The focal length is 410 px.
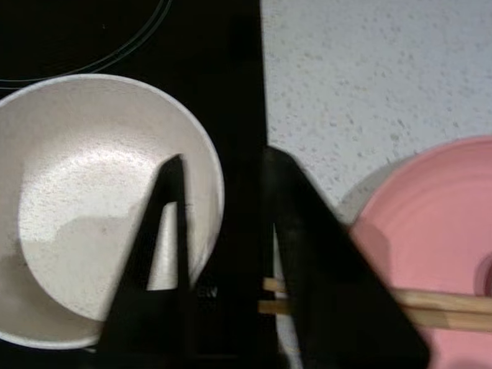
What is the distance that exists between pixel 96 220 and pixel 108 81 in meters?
0.070

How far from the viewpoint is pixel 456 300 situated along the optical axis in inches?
6.93

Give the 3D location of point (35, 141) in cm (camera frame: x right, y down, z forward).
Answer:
(-10.7, -2.2, 19.2)

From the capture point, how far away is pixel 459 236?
21.8 centimetres

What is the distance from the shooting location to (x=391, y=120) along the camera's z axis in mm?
257

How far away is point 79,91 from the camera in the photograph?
7.24 inches

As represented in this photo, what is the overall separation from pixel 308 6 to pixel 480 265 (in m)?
0.200

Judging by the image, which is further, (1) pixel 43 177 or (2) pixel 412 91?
(2) pixel 412 91

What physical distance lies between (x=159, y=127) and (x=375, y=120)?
13.5 cm

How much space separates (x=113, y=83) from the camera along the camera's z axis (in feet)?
0.596

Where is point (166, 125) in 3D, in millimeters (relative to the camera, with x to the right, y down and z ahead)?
(-39, -28, 192)

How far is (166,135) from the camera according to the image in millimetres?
197

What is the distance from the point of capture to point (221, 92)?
0.246 m

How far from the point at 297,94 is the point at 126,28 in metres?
0.122

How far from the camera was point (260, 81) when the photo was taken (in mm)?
253

